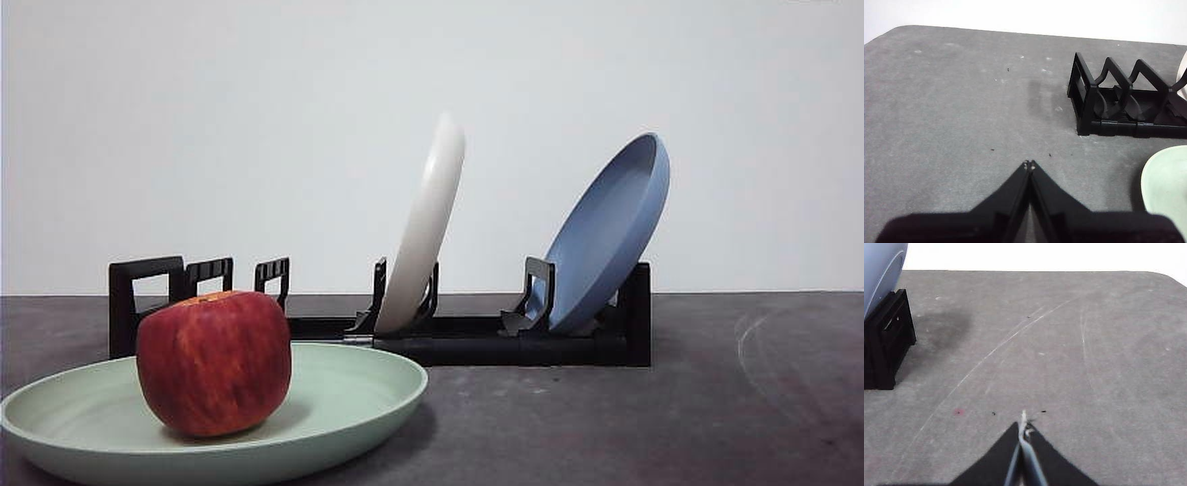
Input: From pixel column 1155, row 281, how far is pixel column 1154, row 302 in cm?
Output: around 14.6 centimeters
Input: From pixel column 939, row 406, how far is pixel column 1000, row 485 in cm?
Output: around 25.1 centimeters
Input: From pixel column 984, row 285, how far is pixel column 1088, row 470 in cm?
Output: around 49.7 centimeters
